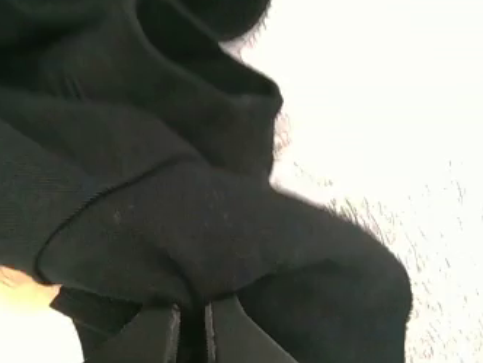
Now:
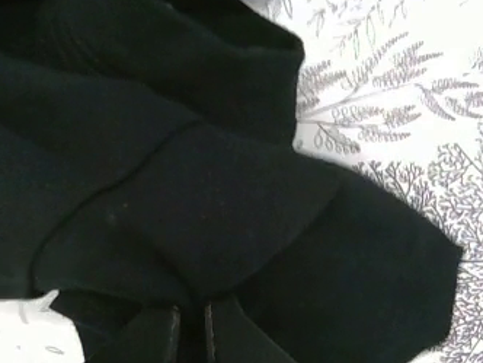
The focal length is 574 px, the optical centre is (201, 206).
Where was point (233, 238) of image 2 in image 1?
moved
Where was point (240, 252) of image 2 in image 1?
moved
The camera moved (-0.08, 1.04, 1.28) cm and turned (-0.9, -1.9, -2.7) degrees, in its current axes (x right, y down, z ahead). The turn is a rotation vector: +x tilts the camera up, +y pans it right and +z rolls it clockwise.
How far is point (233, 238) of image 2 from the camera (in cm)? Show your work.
Same point in image 1: it moved, so can't triangulate
Depth ≈ 14.7 cm
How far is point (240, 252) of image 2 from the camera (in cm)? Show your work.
Same point in image 1: it moved, so can't triangulate
Depth ≈ 14.7 cm
